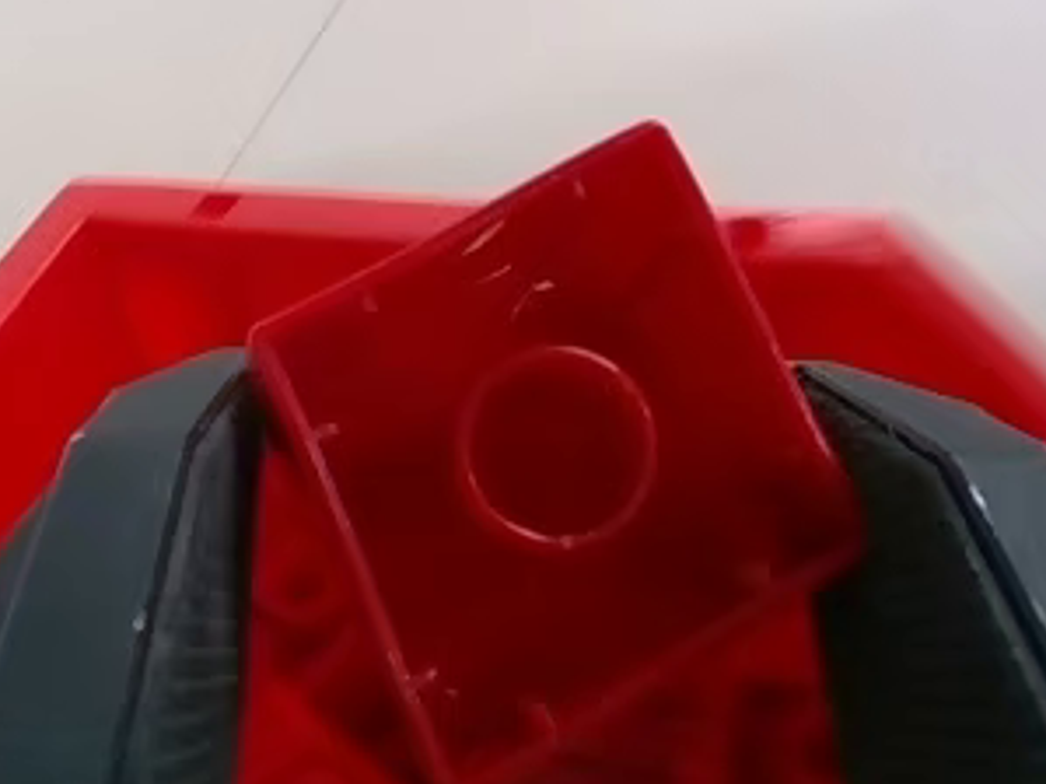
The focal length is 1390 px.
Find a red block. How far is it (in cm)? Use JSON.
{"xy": [554, 435], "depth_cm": 9.3}
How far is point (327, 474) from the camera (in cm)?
9.2
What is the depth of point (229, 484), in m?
0.087
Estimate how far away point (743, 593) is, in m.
0.087
